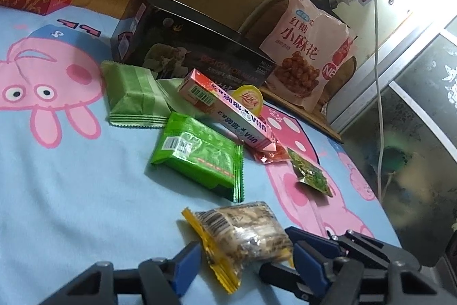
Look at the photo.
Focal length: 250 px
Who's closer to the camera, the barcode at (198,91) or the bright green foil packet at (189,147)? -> The bright green foil packet
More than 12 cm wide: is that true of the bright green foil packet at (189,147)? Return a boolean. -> False
